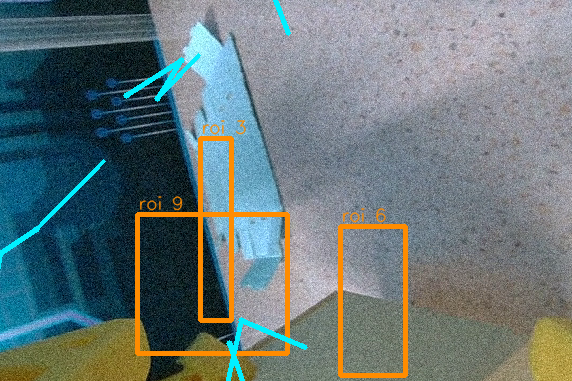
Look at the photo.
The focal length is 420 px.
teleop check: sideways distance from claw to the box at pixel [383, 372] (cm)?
1.9 cm right
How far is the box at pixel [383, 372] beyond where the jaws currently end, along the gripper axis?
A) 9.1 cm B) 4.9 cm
B
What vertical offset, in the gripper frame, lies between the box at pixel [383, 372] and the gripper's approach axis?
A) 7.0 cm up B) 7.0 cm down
B
